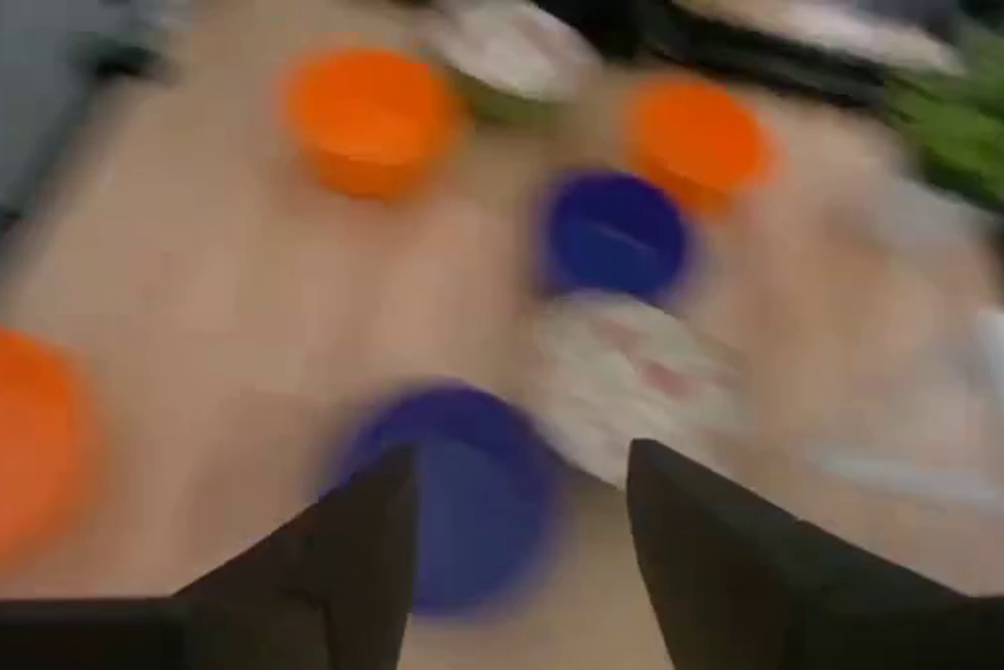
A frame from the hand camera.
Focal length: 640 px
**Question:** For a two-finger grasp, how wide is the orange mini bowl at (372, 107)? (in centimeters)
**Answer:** Close to 11.6 centimeters.

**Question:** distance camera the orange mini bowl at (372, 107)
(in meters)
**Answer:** The depth is 0.480 meters.

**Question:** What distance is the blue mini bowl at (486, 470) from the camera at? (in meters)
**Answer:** Approximately 0.362 meters.

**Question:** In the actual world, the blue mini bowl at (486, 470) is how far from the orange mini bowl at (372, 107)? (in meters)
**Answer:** Looks like 0.290 meters.

